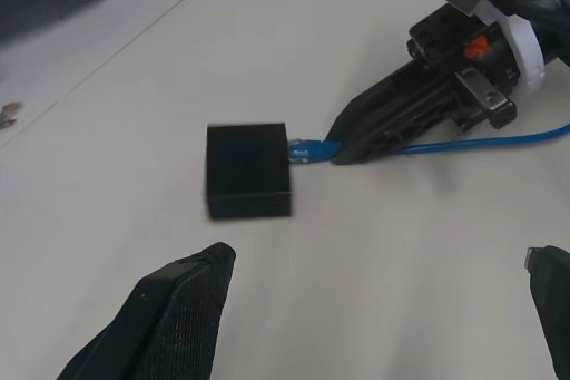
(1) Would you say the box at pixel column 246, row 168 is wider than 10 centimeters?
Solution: No
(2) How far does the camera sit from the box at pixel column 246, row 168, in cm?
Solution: Depth: 23.7 centimeters.
